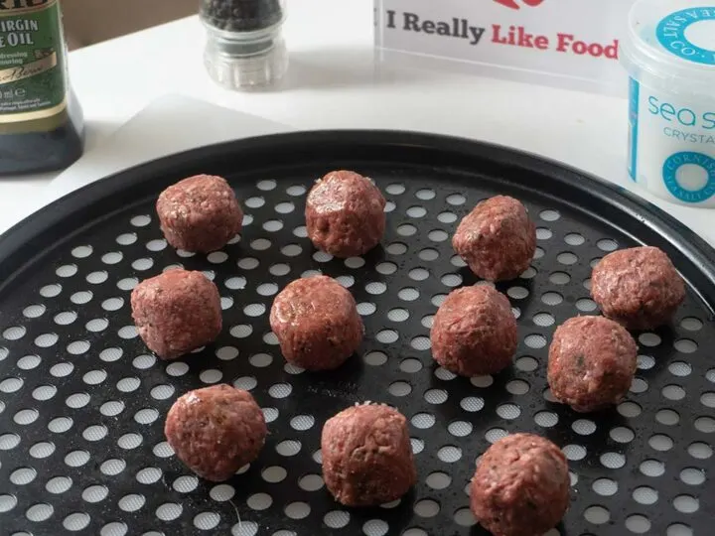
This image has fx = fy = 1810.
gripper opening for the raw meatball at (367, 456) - 3.7 cm.
